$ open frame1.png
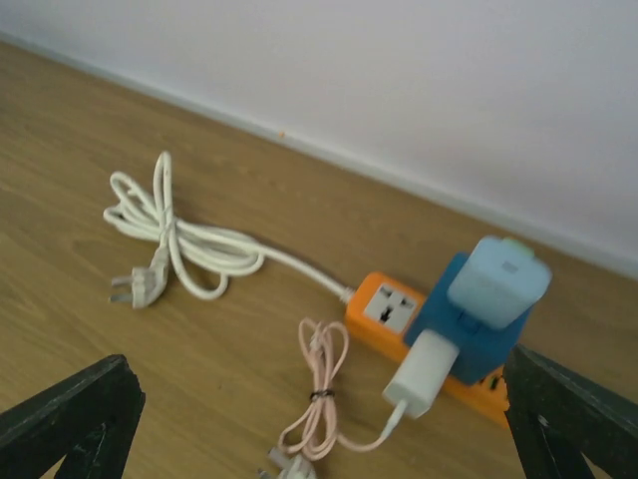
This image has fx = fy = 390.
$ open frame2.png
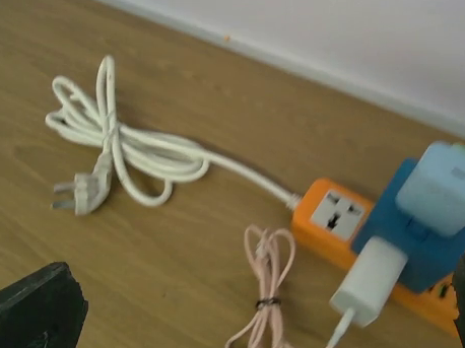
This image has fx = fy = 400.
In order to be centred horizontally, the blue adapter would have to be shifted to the left.
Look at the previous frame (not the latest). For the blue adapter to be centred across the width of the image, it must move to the left.
